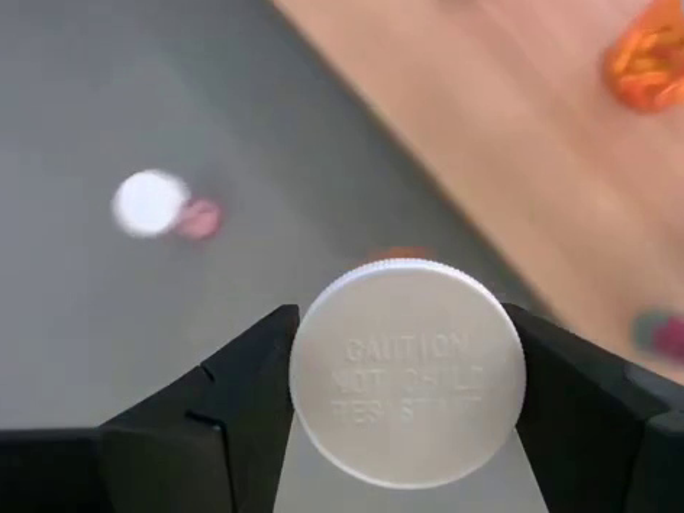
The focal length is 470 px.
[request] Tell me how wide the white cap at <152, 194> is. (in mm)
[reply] 27
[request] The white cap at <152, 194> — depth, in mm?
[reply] 192
